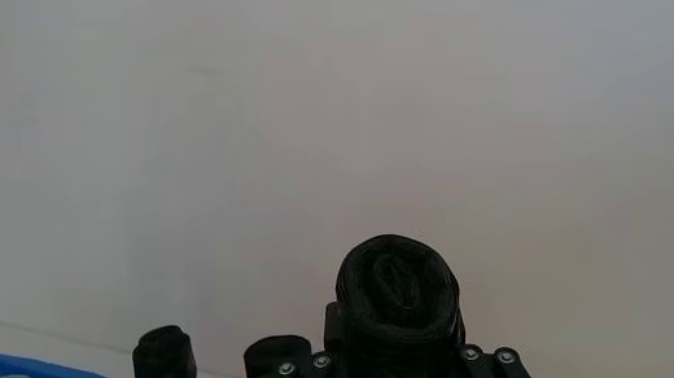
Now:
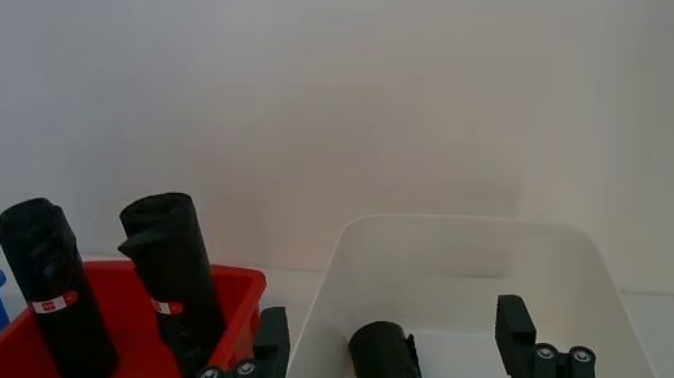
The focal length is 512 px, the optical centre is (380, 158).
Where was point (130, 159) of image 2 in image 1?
[248, 285]
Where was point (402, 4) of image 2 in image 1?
[527, 166]
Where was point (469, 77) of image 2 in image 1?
[594, 241]
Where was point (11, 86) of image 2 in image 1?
[158, 207]
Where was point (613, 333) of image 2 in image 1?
out of view
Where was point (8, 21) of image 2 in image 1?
[168, 153]
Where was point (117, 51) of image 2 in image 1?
[253, 185]
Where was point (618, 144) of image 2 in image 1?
out of view
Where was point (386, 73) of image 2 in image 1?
[506, 229]
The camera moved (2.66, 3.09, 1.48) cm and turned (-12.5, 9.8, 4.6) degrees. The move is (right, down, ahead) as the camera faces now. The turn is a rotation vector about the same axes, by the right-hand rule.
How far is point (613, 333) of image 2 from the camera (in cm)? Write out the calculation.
In image 1: out of view, so can't triangulate
Estimated depth ≈ 31.8 cm
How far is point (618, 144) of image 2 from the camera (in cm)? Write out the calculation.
In image 1: out of view, so can't triangulate
Estimated depth ≈ 42.7 cm
